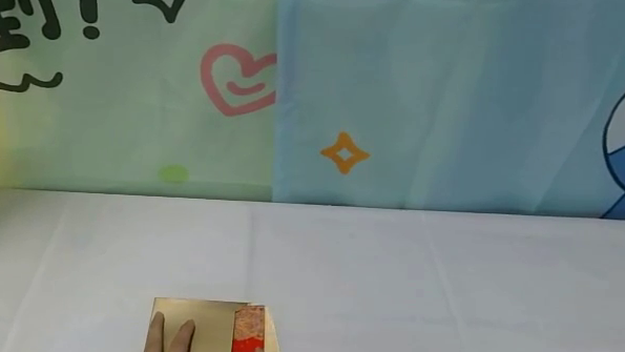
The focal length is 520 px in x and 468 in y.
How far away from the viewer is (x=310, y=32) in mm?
596

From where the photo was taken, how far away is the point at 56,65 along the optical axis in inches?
23.82

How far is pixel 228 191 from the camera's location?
0.769 metres

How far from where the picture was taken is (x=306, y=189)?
770 mm

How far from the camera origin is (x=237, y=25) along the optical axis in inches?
23.46

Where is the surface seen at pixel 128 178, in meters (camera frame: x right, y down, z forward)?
(-0.275, 0.005, 0.749)

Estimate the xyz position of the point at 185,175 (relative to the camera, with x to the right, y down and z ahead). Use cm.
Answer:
(-18.6, -0.1, 75.0)

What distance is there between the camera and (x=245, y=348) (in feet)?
1.813

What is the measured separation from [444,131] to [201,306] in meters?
0.386

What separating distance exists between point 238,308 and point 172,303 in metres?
0.076

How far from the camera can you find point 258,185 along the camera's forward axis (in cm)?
76.4

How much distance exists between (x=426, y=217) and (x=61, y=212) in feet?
1.735

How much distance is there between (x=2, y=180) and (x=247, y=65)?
41.7 cm

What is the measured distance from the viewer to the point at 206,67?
63.1 centimetres

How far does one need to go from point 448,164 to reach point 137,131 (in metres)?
0.425

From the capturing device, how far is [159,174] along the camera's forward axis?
0.744 m

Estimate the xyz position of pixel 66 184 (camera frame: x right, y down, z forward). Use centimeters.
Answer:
(-37.1, 1.4, 74.1)
